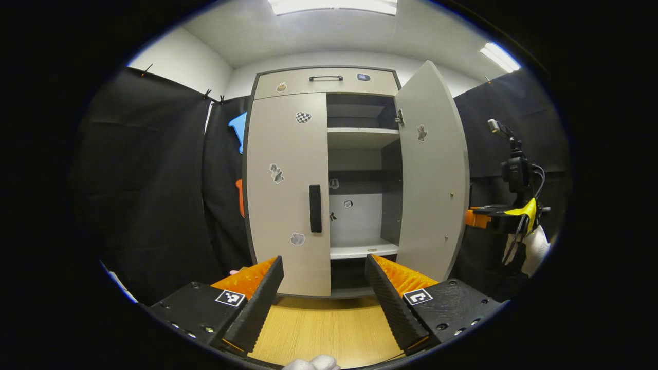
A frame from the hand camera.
- camera to the spot at pixel <307, 69> distance pls
(A) 718 millimetres
(B) 433 millimetres
- (B) 433 millimetres
- If you measured straight from the spot at pixel <345, 201> to the spot at pixel <314, 133> with a ruler, what would you get?
(A) 414 millimetres
(B) 227 millimetres
- (A) 414 millimetres
- How far off is the spot at pixel <314, 133> from whoever took this picture?
(A) 776 millimetres
(B) 1373 millimetres
(C) 439 millimetres
(D) 2428 millimetres
- (C) 439 millimetres
- Estimate the distance between the camera and the spot at pixel <345, 201>.
(A) 444 millimetres
(B) 751 millimetres
(C) 262 millimetres
(D) 1271 millimetres
- (B) 751 millimetres
- Is the distance from the camera to the spot at pixel <424, 191> greater than the distance to the spot at pixel <275, 239>?
(A) No
(B) Yes
- (A) No
